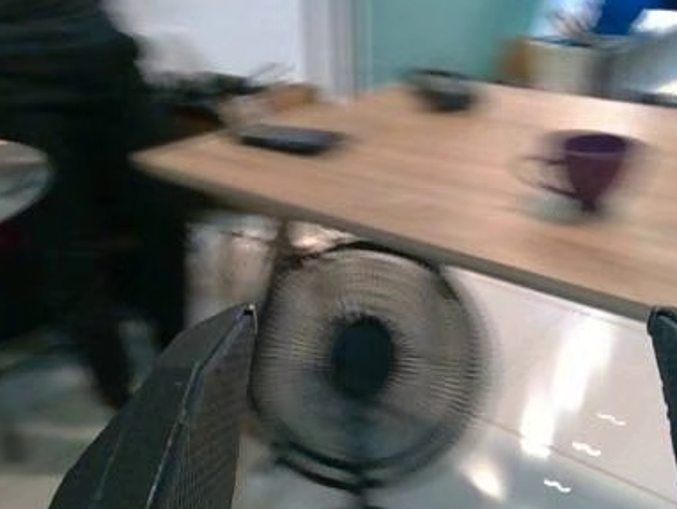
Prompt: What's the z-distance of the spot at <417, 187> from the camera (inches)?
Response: 30.9 in.

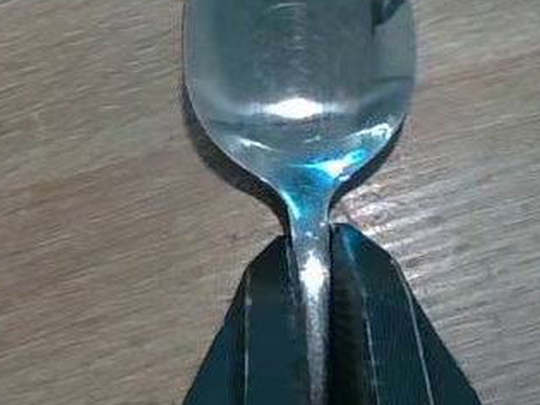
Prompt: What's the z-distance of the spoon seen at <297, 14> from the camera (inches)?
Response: 4.1 in.

